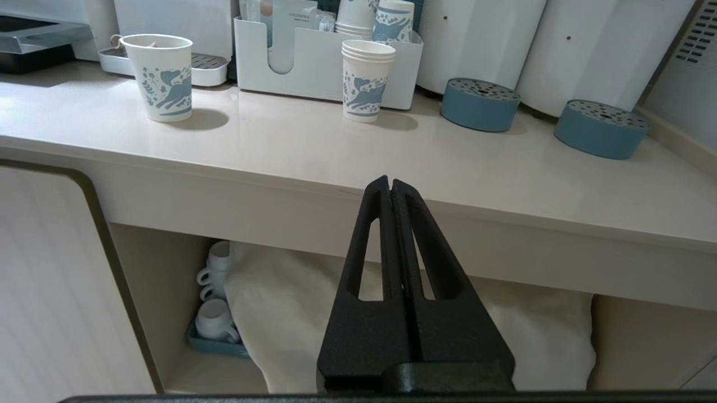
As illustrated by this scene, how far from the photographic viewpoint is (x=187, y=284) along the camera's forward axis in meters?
0.69

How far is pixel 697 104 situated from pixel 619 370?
1.585 feet

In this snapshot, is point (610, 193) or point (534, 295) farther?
point (534, 295)

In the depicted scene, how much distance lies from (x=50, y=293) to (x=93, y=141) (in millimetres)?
268

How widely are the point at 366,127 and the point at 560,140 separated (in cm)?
31.3

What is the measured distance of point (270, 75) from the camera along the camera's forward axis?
22.12 inches

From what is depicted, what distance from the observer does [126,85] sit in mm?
540

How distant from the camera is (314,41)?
1.750 ft

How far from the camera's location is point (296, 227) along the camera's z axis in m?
0.42

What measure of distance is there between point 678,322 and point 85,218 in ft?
2.67

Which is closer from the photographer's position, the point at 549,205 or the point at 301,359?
the point at 549,205

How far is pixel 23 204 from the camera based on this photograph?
419 mm

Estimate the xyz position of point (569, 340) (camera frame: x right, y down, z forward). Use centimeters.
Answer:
(38.4, 24.9, 66.7)

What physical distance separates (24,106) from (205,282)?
16.28 inches

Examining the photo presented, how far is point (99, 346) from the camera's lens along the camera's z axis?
0.57 m

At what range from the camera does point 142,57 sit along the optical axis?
398 millimetres

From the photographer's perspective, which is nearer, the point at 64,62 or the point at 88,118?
the point at 88,118

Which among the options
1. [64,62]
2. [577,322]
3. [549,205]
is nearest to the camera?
[549,205]

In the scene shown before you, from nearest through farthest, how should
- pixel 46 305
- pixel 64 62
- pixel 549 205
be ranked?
pixel 549 205, pixel 46 305, pixel 64 62

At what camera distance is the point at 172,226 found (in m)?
0.44

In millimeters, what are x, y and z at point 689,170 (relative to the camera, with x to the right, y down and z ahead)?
(486, -49, 539)

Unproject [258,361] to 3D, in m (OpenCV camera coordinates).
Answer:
(-0.179, 0.280, 0.650)

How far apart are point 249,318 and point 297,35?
0.48 meters
